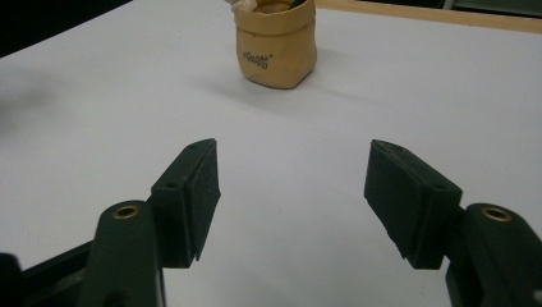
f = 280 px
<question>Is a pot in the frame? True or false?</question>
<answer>true</answer>
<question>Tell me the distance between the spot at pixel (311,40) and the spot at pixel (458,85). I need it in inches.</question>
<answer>5.7</answer>
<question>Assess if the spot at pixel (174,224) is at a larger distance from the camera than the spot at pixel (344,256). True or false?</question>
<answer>false</answer>
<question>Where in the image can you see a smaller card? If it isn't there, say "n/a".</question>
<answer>n/a</answer>
